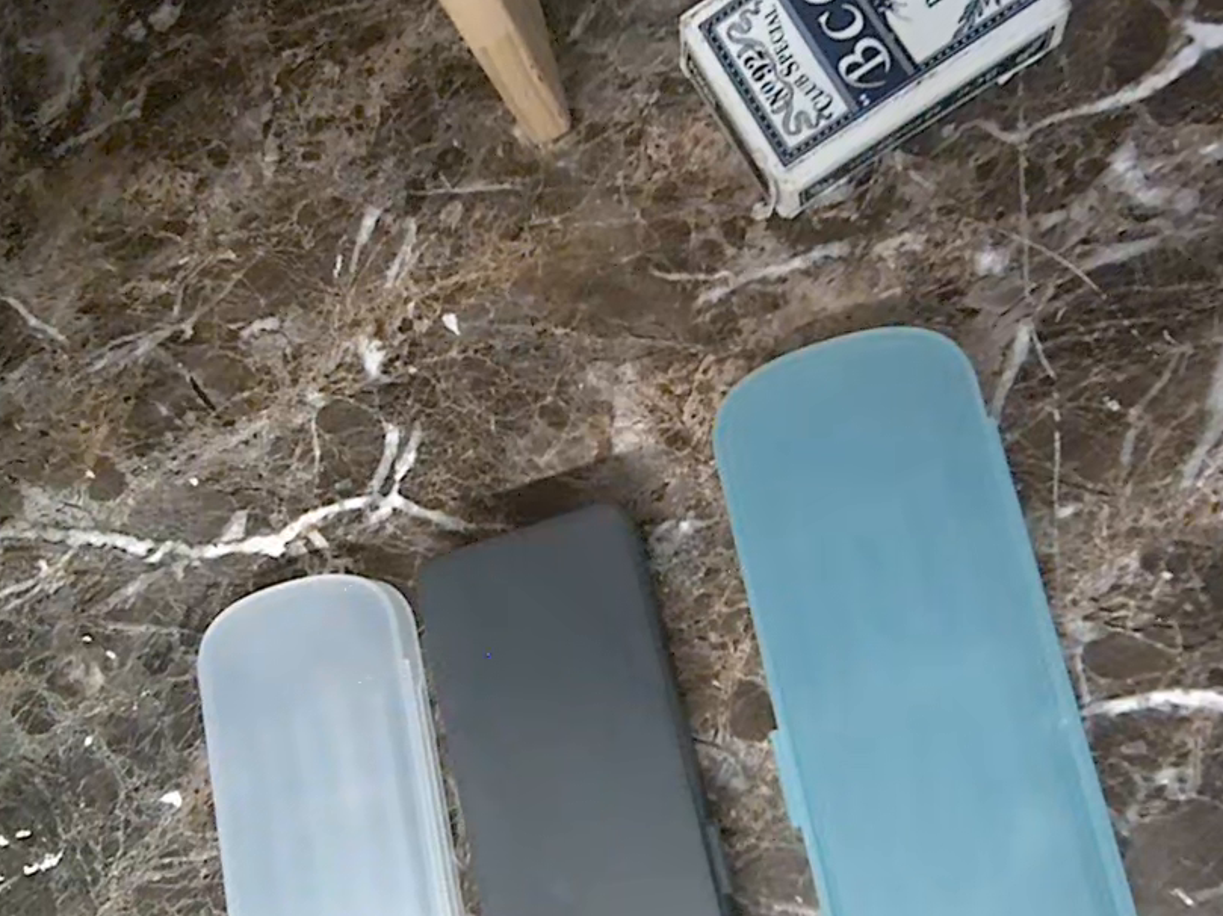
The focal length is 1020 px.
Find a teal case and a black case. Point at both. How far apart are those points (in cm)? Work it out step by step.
Teal case: pixel (933, 751), depth ≈ 27.2 cm
Black case: pixel (570, 751), depth ≈ 29.3 cm
Gap in the image plane ≈ 9.6 cm
Depth gap = 29.3 − 27.2 = 2.1 cm
Distance = √(gap in the image plane² + depth gap²) = √(9.6² + 2.1²) = 9.8 cm
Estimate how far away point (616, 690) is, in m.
0.291
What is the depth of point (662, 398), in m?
0.322
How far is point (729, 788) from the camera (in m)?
0.303
